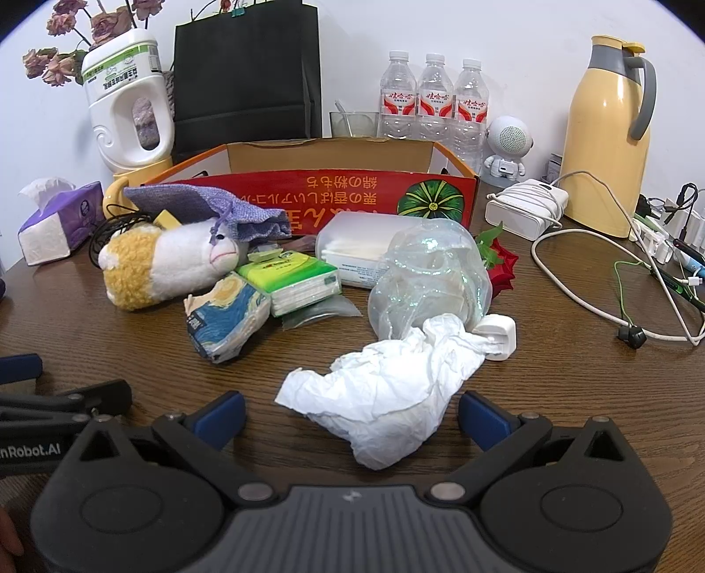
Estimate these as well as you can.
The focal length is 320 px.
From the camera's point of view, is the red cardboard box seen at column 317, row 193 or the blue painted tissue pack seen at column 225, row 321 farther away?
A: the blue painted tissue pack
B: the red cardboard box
B: the red cardboard box
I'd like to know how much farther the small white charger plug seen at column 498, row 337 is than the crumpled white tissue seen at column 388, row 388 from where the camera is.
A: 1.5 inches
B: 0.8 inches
A: 1.5 inches
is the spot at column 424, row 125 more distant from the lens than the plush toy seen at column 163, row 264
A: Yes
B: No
A: Yes
